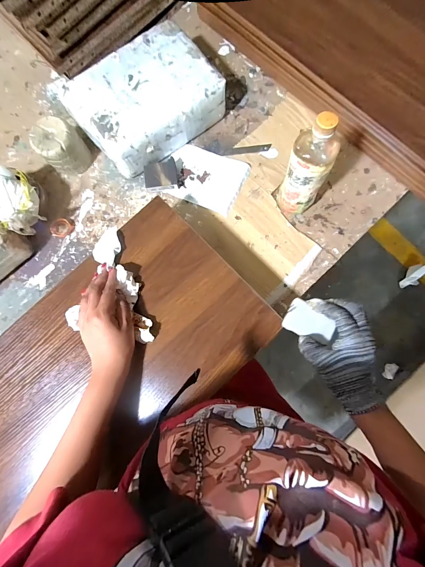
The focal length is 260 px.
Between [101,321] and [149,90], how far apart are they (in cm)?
45.7

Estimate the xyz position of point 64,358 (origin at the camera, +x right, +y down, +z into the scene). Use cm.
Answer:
(-24.9, 12.6, 44.1)

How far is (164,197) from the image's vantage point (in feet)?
1.923

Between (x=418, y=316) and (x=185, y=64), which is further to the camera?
(x=418, y=316)

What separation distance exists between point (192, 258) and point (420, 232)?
1717 mm

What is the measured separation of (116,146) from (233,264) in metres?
0.323

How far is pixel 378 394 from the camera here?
1.125ft

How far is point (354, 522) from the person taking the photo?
0.170 m

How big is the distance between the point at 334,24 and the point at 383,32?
0.105 metres

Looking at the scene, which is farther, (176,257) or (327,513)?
(176,257)

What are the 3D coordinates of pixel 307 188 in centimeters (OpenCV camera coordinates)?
(16.4, -16.4, 45.4)

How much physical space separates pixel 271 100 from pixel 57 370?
2.340 feet

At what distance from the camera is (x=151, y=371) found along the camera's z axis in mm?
418

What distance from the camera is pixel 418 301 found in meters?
1.389

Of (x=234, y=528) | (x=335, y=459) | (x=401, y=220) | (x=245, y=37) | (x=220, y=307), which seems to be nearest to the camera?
(x=234, y=528)

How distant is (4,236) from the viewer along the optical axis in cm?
51.0

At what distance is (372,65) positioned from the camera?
20.77 inches

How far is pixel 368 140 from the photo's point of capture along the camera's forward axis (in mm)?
547

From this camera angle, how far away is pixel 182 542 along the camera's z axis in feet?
0.523

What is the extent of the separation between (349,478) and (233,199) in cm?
49.5

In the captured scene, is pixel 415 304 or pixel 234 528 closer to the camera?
pixel 234 528

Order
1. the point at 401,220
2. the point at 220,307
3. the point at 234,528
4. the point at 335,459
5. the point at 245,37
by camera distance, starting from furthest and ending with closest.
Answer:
1. the point at 401,220
2. the point at 245,37
3. the point at 220,307
4. the point at 335,459
5. the point at 234,528

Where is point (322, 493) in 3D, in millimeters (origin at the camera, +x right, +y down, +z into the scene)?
(76, 144, 180)
